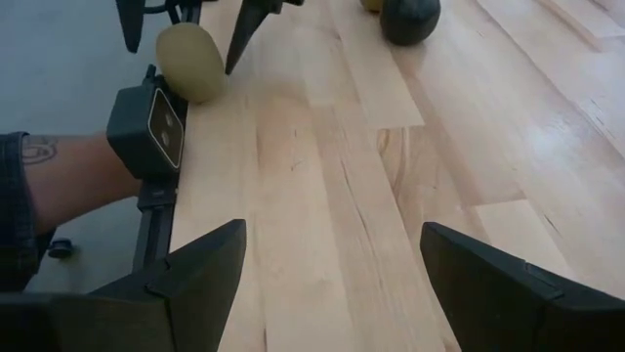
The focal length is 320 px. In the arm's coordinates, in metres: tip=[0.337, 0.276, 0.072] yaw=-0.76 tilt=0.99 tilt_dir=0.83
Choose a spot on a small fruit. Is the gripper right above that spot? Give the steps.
Small fruit: at (408, 18)
Where the gripper would land: (333, 301)
Error right in the picture ≈ 0.079 m
Error up in the picture ≈ 0.251 m
Picture right, in the arm's axes = (cos(yaw), sin(yaw)) = (cos(-0.76), sin(-0.76)) = (0.725, -0.689)
Picture up, in the arm's axes = (-sin(yaw), cos(yaw)) = (0.689, 0.725)
Move = error right × picture right + error up × picture up = 0.079 × (0.725, -0.689) + 0.251 × (0.689, 0.725) = (0.230, 0.128) m
New position = tip + move = (0.337, 0.276) + (0.230, 0.128) = (0.567, 0.404) m
Distance to move = √(0.230² + 0.128²) = 0.263 m
Lined up (within 0.02 m)? 0.263 ≥ 0.02, so no
